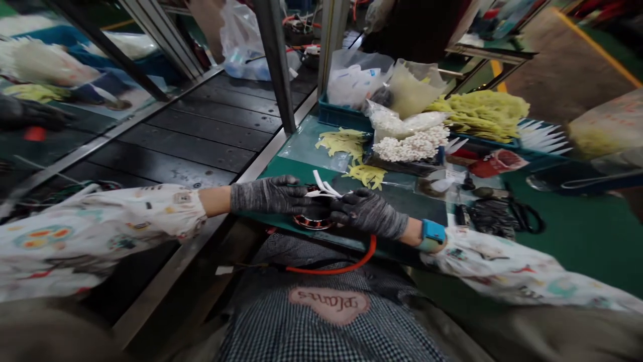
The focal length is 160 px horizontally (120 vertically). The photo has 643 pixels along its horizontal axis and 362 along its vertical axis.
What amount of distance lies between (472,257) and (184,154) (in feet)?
2.211

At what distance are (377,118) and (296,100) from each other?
39.2cm

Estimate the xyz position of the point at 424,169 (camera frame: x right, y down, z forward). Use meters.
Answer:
(0.293, -0.045, 0.437)

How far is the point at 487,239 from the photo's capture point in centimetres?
22.3

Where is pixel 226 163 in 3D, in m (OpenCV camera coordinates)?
(-0.257, -0.069, 0.437)

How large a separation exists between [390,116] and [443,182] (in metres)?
0.262

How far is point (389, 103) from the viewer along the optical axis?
1.395 ft

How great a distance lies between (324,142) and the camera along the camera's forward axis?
1.600 feet

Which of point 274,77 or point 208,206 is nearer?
point 208,206

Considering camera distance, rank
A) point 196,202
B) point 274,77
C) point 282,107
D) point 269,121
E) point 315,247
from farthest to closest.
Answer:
point 269,121 → point 315,247 → point 282,107 → point 274,77 → point 196,202

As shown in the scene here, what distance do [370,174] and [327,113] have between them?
0.928 feet

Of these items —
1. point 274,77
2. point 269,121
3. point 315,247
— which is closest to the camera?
point 274,77

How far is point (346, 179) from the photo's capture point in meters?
0.431

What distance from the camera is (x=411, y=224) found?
258 millimetres

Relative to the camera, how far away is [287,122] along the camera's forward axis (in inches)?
17.32

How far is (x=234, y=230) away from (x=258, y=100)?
1.955 ft

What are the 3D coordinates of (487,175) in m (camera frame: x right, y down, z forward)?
(0.490, -0.025, 0.458)

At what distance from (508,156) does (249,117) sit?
794mm

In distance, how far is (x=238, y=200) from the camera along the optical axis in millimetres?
248

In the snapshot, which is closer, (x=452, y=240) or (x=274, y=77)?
(x=452, y=240)

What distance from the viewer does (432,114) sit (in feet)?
1.095

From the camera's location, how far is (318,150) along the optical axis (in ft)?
1.553
